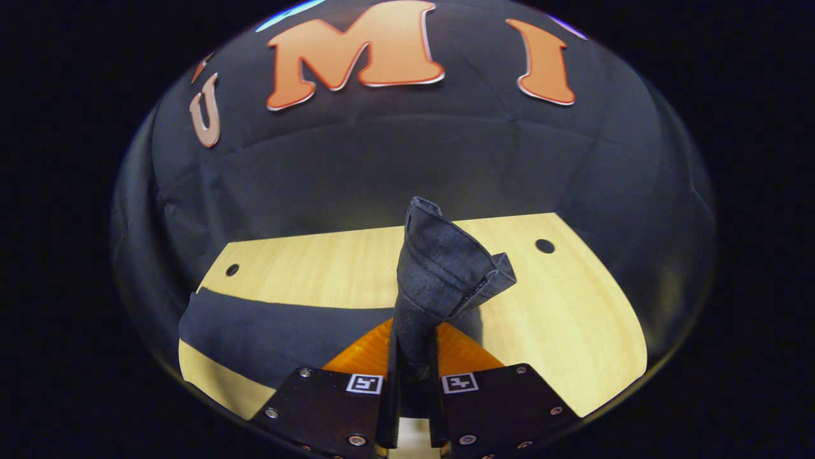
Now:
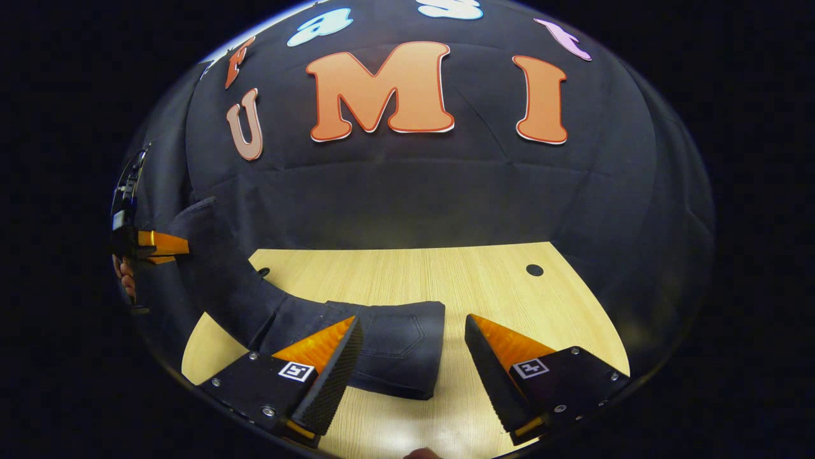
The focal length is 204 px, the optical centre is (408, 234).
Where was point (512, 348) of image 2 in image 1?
on the gripper
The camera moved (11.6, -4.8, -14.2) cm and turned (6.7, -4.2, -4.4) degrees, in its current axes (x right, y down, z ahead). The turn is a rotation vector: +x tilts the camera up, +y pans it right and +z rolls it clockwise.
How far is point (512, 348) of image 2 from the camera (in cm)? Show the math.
In image 1: it moves with the camera, so can't triangulate
Depth by eye ≈ 8.9 cm
